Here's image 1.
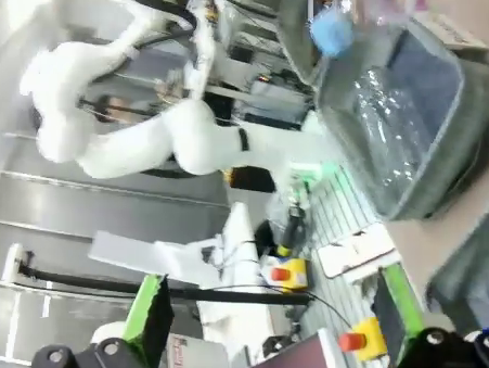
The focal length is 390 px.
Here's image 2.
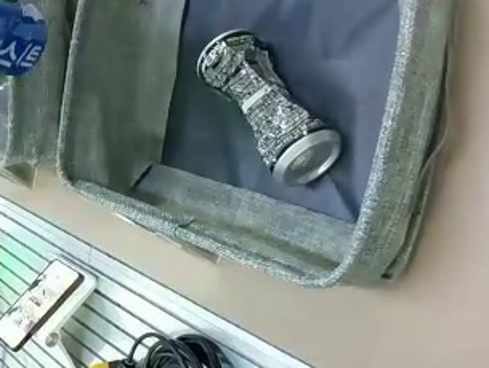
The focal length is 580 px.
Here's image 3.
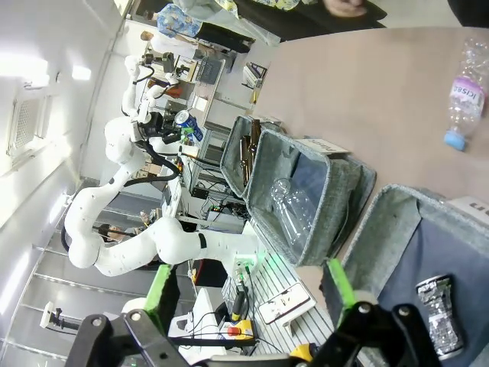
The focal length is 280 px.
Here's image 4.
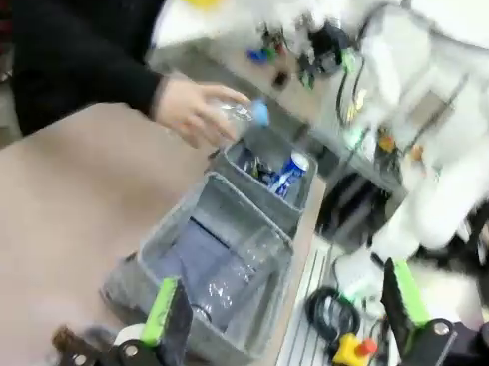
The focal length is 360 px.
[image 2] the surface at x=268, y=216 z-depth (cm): 42.8
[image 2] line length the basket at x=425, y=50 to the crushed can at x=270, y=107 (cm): 12.2
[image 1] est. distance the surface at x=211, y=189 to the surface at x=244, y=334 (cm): 318.8
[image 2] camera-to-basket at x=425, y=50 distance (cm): 29.9
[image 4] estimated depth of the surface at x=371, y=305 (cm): 94.6
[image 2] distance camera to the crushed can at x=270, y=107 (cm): 38.8
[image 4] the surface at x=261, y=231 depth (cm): 65.2
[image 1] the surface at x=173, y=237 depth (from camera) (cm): 362.4
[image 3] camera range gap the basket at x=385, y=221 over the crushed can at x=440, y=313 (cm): 13.0
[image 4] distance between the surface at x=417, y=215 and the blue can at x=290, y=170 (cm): 32.8
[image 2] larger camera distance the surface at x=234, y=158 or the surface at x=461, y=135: surface at x=234, y=158
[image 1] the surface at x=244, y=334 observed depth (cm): 111.9
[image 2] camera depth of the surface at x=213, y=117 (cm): 47.3
